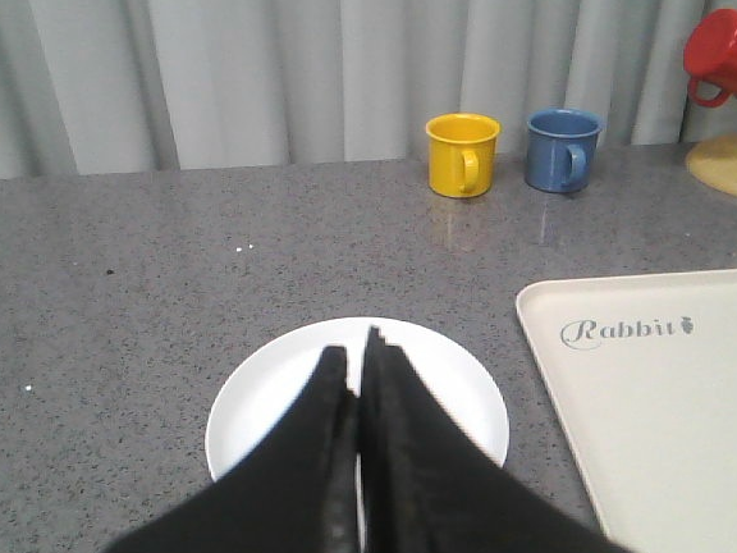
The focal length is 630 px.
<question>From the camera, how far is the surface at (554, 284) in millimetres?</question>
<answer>507 mm</answer>
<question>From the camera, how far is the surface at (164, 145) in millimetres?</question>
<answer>746 mm</answer>
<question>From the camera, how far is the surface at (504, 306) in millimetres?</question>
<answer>506 mm</answer>
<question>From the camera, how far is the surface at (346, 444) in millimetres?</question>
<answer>94 mm</answer>
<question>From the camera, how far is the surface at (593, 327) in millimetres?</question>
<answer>477 mm</answer>
